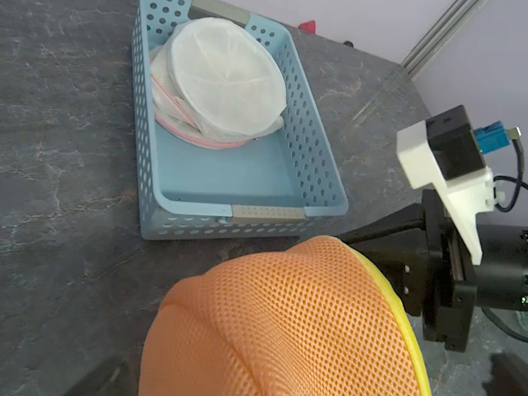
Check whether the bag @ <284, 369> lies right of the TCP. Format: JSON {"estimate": false}
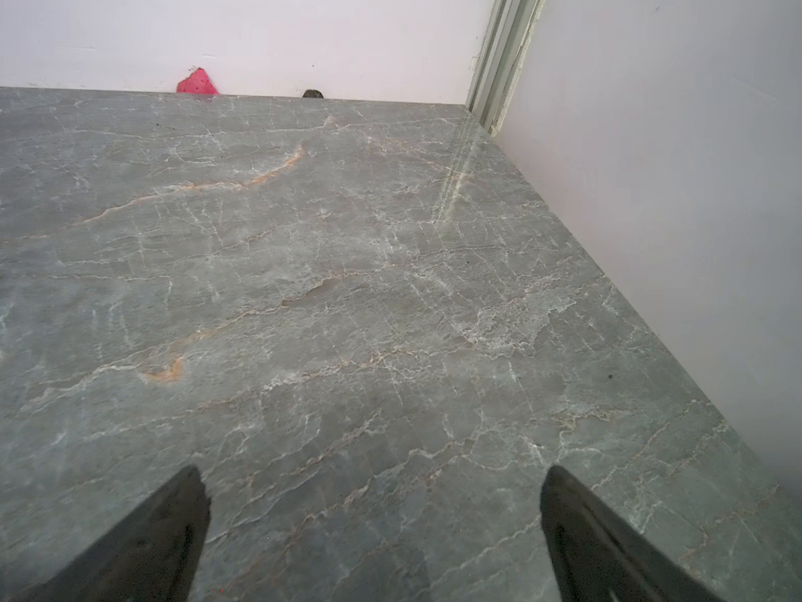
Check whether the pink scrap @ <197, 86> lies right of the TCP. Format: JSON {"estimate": false}
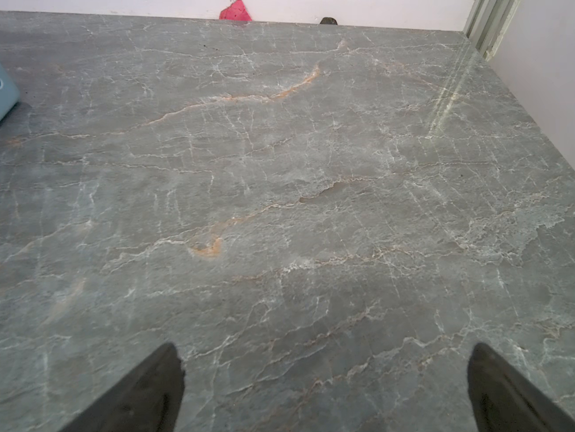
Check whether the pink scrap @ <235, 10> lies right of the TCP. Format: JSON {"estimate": false}
